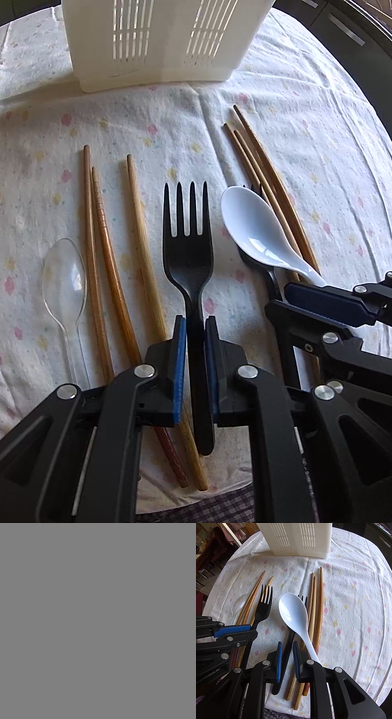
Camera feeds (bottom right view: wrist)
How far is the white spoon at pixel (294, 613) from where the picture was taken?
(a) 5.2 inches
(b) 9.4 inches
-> a
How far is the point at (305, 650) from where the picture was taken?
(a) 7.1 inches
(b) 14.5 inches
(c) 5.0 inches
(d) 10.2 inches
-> c
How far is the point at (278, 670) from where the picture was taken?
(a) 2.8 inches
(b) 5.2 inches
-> a
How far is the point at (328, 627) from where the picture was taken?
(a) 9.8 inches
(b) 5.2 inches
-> b
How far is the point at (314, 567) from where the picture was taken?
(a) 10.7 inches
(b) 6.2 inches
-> b
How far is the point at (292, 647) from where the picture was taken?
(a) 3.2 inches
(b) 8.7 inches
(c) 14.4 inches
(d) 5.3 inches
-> d
